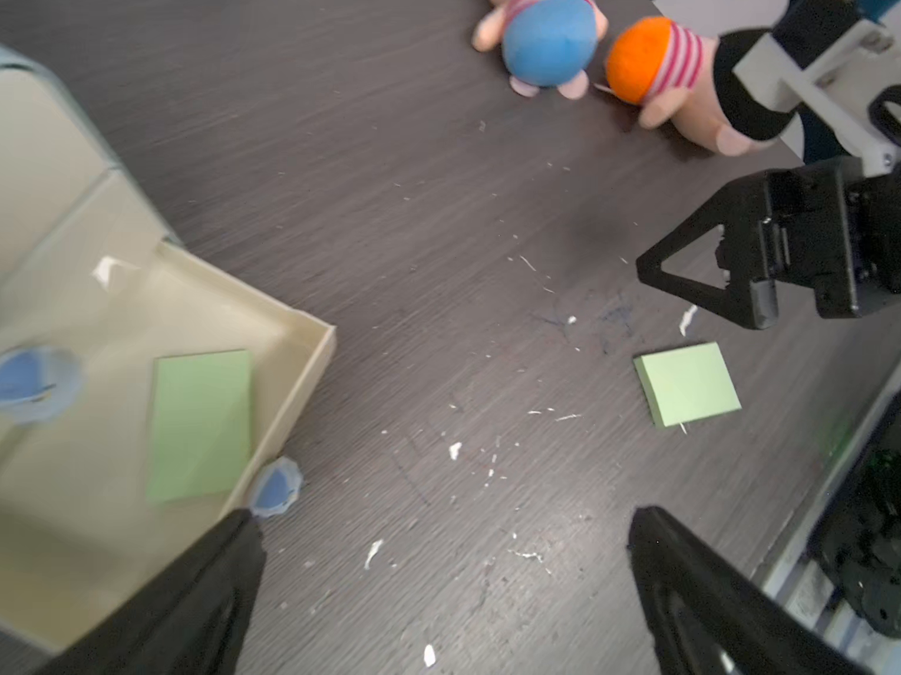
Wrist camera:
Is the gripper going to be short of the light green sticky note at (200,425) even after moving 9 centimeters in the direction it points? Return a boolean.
true
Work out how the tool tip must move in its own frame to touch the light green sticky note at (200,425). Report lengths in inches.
left by 5.7, then down by 3.1, then forward by 4.7
